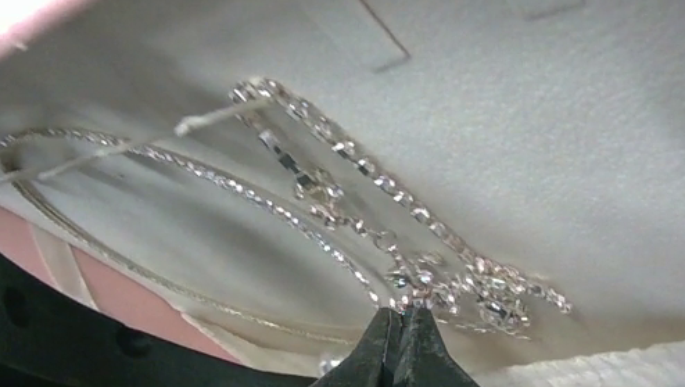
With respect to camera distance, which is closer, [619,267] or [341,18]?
[341,18]

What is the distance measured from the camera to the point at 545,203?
4.01 inches

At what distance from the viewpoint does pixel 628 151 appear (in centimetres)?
8.3

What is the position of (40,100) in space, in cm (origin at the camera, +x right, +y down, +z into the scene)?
(-6.1, -1.8, 13.5)

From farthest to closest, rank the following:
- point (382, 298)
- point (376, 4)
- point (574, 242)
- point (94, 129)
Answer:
point (382, 298), point (94, 129), point (574, 242), point (376, 4)

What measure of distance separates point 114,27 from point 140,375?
0.249ft

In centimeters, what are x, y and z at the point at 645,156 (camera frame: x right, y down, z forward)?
(4.4, -0.6, 8.3)

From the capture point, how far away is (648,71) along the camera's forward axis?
7.1 centimetres

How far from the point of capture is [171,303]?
9.55 inches

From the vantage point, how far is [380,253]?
144 millimetres

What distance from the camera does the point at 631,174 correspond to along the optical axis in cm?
8.7

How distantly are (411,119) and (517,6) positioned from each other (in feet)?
0.098

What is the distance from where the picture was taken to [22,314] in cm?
11.5

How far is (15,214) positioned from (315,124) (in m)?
0.150

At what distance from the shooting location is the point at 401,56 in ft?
0.281

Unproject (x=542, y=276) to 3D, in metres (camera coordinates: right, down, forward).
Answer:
(0.043, 0.018, 0.123)

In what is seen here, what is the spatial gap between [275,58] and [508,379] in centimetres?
11.8

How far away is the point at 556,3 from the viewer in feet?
0.225

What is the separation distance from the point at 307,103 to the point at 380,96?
1.4cm

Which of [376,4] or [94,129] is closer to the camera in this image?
[376,4]

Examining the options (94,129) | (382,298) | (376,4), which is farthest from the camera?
(382,298)

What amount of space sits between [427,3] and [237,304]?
0.168 m

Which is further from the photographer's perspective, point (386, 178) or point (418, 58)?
point (386, 178)
